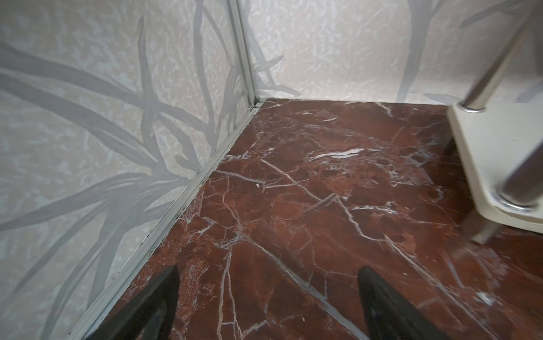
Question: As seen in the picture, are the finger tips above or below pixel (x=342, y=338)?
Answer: above

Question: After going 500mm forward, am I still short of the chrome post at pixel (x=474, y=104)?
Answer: nope

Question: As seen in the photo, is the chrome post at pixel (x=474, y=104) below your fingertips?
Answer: nope

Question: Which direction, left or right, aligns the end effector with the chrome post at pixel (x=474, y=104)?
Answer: right

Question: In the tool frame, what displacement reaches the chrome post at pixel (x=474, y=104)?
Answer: 286mm right, 44mm up, 209mm forward

